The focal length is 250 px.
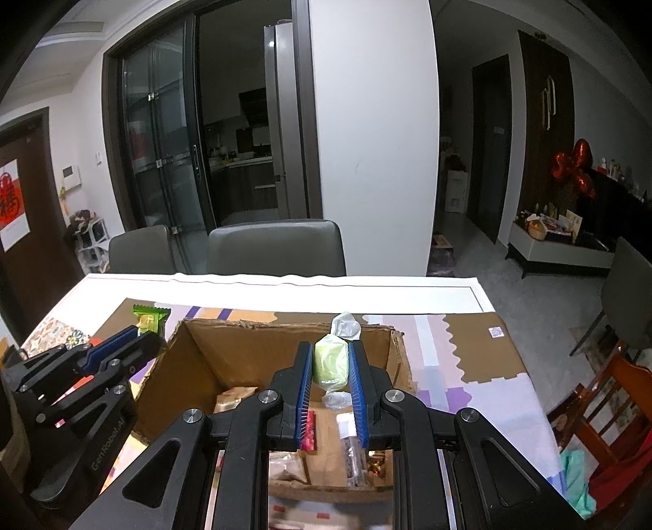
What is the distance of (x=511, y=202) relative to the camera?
6.219 ft

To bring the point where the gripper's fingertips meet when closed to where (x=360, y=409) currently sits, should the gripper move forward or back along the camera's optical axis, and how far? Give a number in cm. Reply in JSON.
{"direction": "back", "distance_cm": 5.5}

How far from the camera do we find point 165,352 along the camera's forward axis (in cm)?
21.0

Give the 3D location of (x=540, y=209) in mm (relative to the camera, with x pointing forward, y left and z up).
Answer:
(1659, -1961, 666)

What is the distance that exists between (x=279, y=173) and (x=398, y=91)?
0.868 meters

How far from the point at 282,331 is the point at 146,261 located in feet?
2.642

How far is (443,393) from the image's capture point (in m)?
0.312

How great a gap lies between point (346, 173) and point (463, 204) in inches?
102.64

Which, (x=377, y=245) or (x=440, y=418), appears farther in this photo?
(x=377, y=245)

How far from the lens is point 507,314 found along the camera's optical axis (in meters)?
1.424

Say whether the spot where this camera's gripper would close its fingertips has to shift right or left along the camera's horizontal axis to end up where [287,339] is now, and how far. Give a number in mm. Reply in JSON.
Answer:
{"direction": "left", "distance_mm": 44}

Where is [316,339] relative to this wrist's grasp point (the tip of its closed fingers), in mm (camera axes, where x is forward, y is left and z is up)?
(114, 14, -21)

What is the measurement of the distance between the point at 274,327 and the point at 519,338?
1.644 meters

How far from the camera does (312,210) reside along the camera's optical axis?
1.303 meters

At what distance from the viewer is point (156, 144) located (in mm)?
1209

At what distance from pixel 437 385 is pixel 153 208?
79.18 inches

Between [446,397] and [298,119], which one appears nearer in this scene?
[446,397]

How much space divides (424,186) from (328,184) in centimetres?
48.9

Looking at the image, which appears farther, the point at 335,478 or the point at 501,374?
the point at 501,374

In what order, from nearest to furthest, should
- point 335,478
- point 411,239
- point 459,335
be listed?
point 335,478 < point 459,335 < point 411,239

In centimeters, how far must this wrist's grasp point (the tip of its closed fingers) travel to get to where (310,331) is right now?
11.2

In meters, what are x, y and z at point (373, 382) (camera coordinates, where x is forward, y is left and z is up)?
(0.086, -0.016, -0.037)

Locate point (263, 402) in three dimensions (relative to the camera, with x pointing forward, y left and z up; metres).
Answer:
(0.072, 0.021, -0.039)

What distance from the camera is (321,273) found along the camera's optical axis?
0.620 metres

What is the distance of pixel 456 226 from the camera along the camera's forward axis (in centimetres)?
272.1

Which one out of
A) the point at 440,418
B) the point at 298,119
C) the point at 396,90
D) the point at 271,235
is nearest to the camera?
the point at 440,418

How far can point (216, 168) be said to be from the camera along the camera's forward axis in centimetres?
298.6
